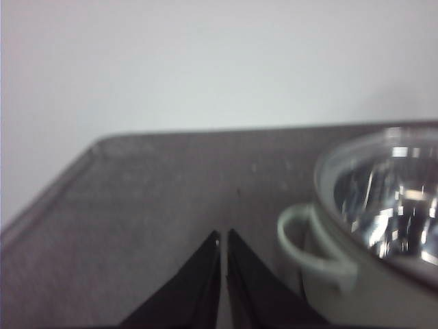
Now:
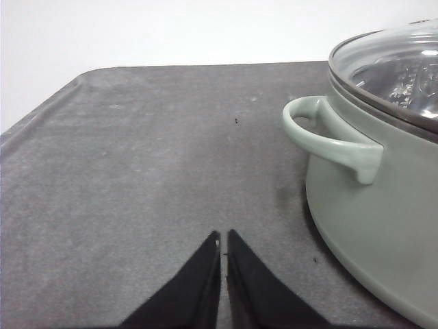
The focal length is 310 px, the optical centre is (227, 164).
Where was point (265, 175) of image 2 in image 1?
[266, 252]
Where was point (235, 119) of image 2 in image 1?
[237, 190]
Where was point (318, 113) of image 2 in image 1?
[307, 222]
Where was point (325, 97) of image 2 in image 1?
[313, 205]
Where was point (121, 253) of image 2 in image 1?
out of view
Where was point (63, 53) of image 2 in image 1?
[80, 122]
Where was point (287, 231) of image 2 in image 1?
hidden
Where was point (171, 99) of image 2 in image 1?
[179, 168]
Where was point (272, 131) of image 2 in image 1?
[271, 203]
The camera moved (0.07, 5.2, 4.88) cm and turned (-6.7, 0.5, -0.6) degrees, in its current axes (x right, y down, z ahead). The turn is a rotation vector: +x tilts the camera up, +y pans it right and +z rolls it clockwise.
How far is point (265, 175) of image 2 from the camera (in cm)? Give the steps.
Match in image 1: (266, 252)
Lens distortion: small
Corrected for the turn = (266, 252) rotated by (6.7, -0.5, 0.6) degrees = (262, 214)
Parallax in y = 214 - 175 = 39 px
Pixels from centre = 214 - 164 = 50 px
Depth = (focal length * move down - pixels from centre * move ahead) / parallax = (310 * 5.2 - 50 * 4.88) / 39 = (1612 - 244) / 39 = 1368 / 39 = 35.1 cm
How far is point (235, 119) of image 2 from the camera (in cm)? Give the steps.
Match in image 1: (237, 190)
Lens distortion: small
Corrected for the turn = (237, 190) rotated by (6.7, -0.5, 0.6) degrees = (234, 154)
Parallax in y = 154 - 119 = 35 px
Pixels from centre = 154 - 164 = -10 px
Depth = (focal length * move down - pixels from centre * move ahead) / parallax = (310 * 5.2 - (-10) * 4.88) / 35 = (1612 - (-48.8)) / 35 = 1660.8 / 35 = 47.5 cm
